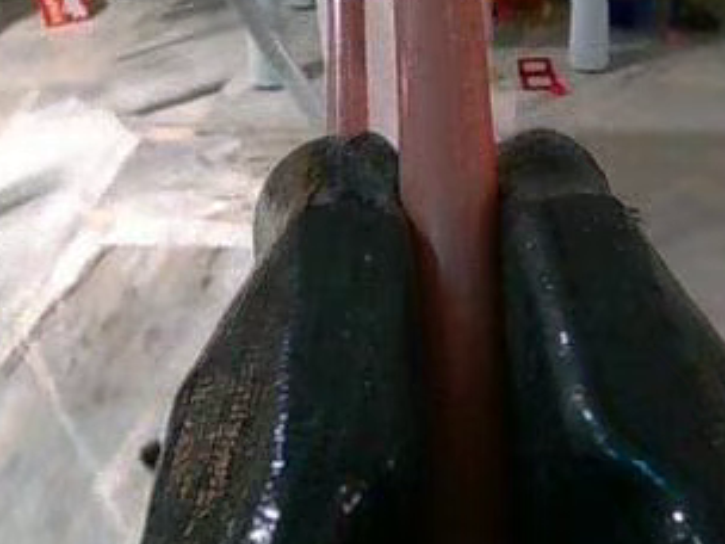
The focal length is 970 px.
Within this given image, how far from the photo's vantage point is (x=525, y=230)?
0.073 metres

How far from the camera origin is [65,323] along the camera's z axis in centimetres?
140.0

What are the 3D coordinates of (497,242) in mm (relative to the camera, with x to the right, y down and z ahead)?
(11, -2, 76)

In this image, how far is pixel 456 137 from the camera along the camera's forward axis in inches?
3.12

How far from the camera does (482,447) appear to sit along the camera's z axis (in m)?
0.070

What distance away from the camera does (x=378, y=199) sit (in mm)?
79

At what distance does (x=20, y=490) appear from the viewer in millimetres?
1185

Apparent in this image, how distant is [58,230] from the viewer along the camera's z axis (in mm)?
1577

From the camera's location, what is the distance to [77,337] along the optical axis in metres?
1.374

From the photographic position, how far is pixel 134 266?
148.0 cm

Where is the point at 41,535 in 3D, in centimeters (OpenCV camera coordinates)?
(-35.1, 28.6, 113.1)
